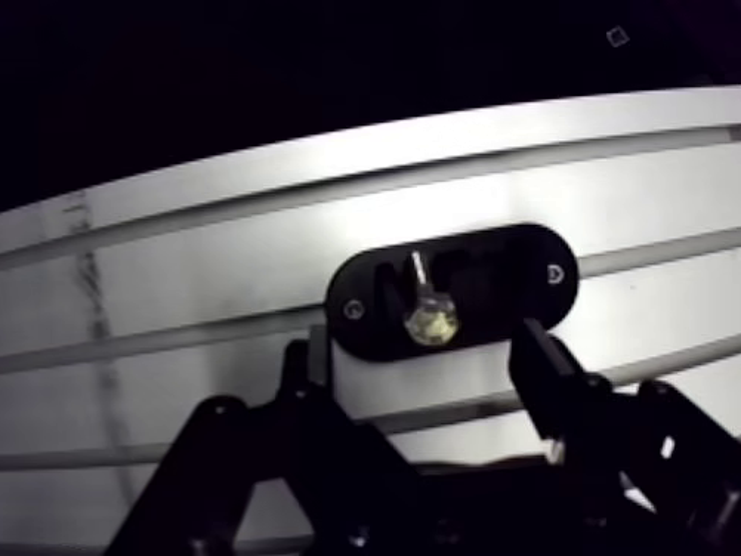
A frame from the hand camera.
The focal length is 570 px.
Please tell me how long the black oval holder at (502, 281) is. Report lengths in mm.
around 103 mm
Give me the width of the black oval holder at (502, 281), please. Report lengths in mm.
Around 45 mm, I'd say.
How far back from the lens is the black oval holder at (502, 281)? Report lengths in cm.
It's roughly 21.3 cm from the lens.
